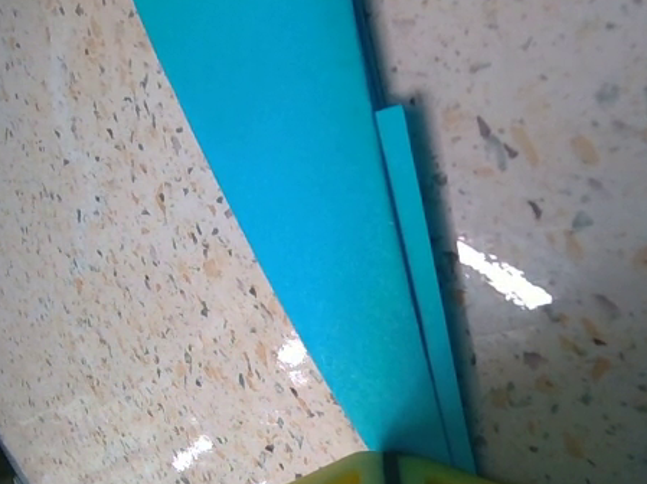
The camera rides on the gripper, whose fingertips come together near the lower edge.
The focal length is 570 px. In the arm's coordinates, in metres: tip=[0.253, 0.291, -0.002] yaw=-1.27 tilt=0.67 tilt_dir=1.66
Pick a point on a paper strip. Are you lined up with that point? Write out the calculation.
Paper strip: at (287, 151)
Going straight down, the gripper lands at: (400, 480)
Gap right in the image ≈ -0.019 m
Gap up in the image ≈ 0.053 m
Image right, in the arm's axes = (cos(yaw), sin(yaw)) = (cos(-1.27), sin(-1.27)) = (0.296, -0.955)
Image up, in the arm's axes = (-sin(yaw), cos(yaw)) = (0.955, 0.296)
Move = gap right × image right + gap up × image up = -0.019 × (0.296, -0.955) + 0.053 × (0.955, 0.296) = (0.045, 0.034) m
New position = tip + move = (0.253, 0.291) + (0.045, 0.034) = (0.298, 0.325) m
Distance to move = √(0.045² + 0.034²) = 0.056 m
Lined up (within 0.02 m)? 0.056 ≥ 0.02, so no
